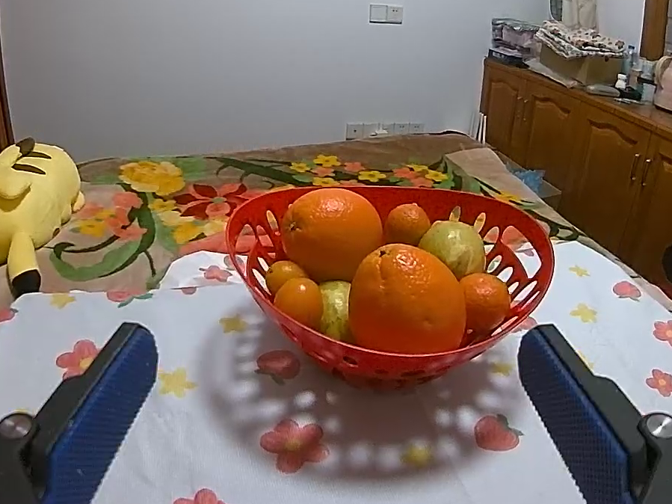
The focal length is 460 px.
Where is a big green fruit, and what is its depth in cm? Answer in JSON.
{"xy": [453, 243], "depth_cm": 35.2}
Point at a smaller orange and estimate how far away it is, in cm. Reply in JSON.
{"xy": [486, 297], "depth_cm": 30.9}
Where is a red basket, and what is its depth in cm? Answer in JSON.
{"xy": [365, 368], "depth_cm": 26.3}
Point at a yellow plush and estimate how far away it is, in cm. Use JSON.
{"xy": [25, 192], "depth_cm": 80.5}
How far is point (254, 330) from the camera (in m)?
0.377
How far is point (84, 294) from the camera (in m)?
0.392
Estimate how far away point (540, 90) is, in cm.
189.0
